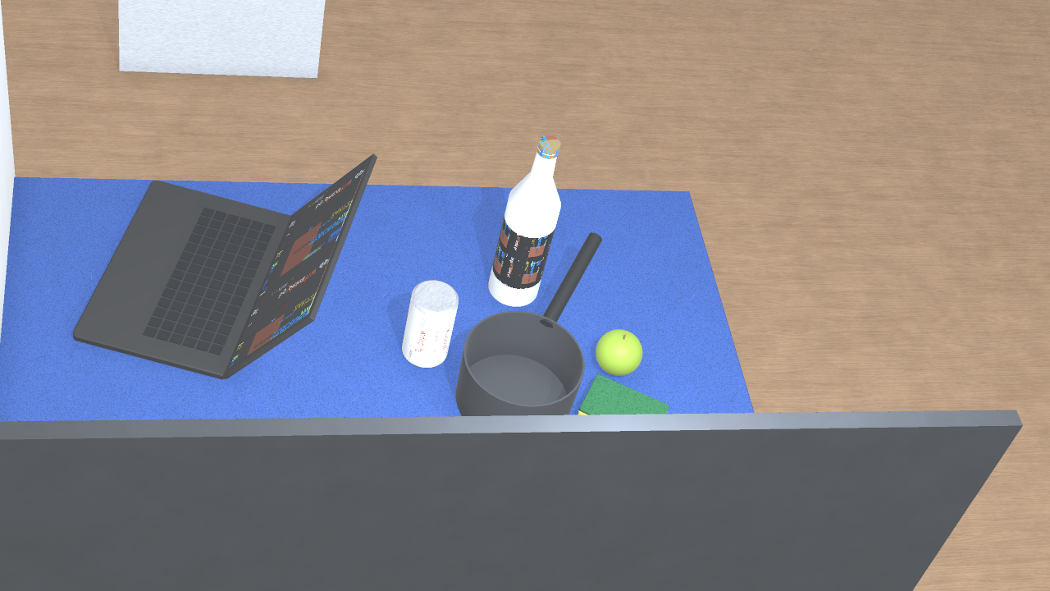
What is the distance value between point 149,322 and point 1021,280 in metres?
2.238

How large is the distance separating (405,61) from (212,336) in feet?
5.679

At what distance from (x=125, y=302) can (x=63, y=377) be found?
148mm

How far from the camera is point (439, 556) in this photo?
1674mm

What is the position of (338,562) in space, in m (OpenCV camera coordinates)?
(-0.192, 0.275, 1.654)

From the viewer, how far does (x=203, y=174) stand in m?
3.495

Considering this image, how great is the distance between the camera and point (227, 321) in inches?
89.52

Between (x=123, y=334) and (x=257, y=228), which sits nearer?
(x=123, y=334)

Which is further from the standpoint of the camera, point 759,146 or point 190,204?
point 759,146

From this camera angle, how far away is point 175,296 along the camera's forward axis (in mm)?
2287

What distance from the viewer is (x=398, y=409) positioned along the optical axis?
2240 mm

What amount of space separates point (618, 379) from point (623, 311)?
135 millimetres

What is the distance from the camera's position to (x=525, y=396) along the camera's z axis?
7.513 ft

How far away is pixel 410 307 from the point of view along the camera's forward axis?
87.92 inches

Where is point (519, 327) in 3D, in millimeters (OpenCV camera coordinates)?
(-8, 45, 2293)

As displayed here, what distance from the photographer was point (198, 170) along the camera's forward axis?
3.500m
